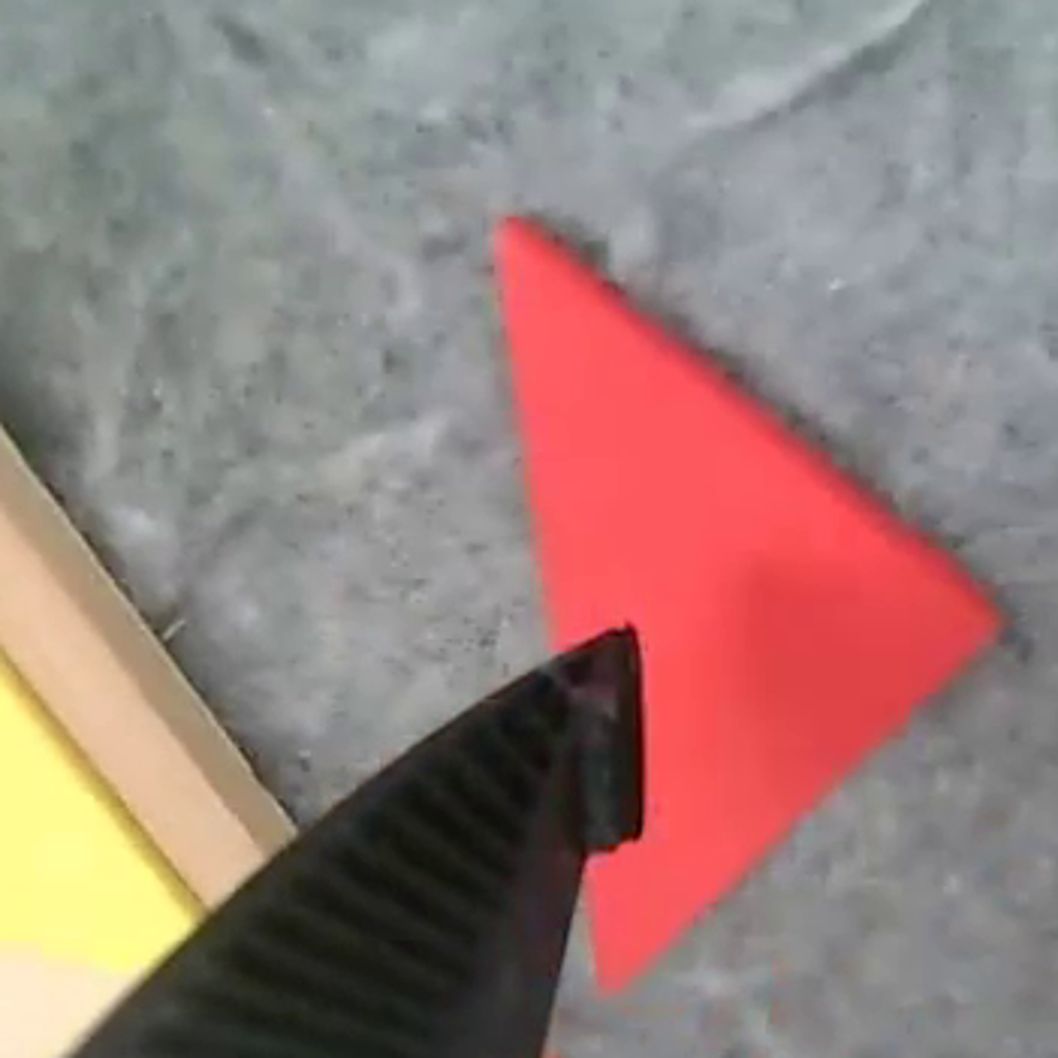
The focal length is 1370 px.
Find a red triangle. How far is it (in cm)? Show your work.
Location: (800, 622)
Edges: (547, 605), (935, 549)
Apparent size = √((935 - 547)² + (605 - 549)²) = 392 px
Physical size ≈ 4.5 cm
Depth = focal length × physical size / apparent size = 1370 × 4.5 / 392 = 15.7 cm
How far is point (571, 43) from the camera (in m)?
0.135
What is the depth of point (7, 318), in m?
0.140
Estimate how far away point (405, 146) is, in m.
0.138
